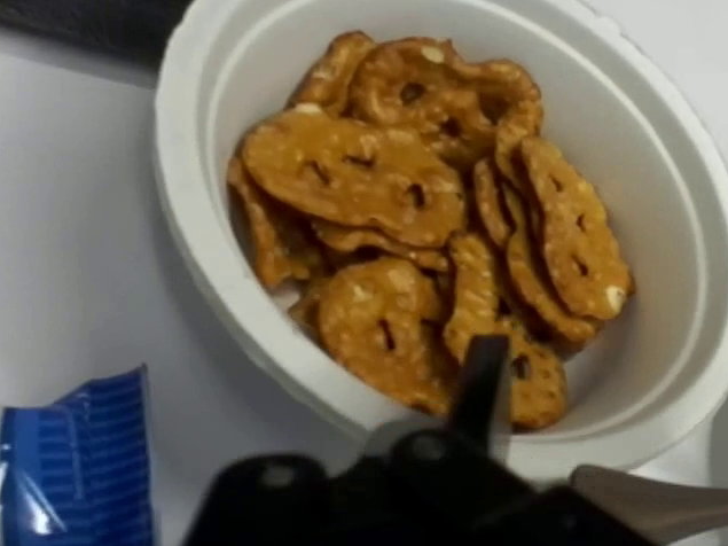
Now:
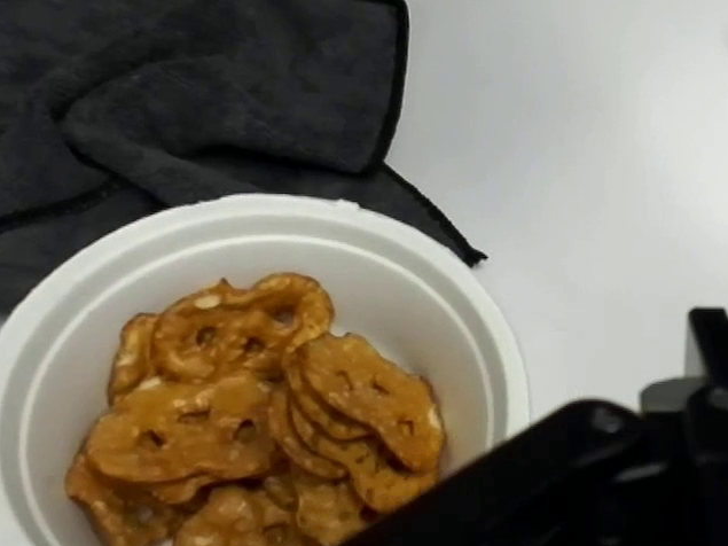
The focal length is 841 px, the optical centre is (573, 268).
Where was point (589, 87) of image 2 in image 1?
out of view
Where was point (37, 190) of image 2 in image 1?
out of view
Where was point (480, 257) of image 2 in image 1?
hidden
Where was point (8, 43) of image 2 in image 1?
out of view
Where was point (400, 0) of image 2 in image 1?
out of view
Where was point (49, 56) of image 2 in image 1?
out of view
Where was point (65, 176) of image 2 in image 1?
out of view
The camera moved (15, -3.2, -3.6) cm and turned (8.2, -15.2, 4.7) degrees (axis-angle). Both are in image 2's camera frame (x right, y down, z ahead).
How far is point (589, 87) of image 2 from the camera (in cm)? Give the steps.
Same point in image 1: out of view, so can't triangulate
Depth by eye: about 47.3 cm
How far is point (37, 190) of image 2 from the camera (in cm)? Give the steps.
Same point in image 1: out of view, so can't triangulate
Depth by eye: about 30.7 cm
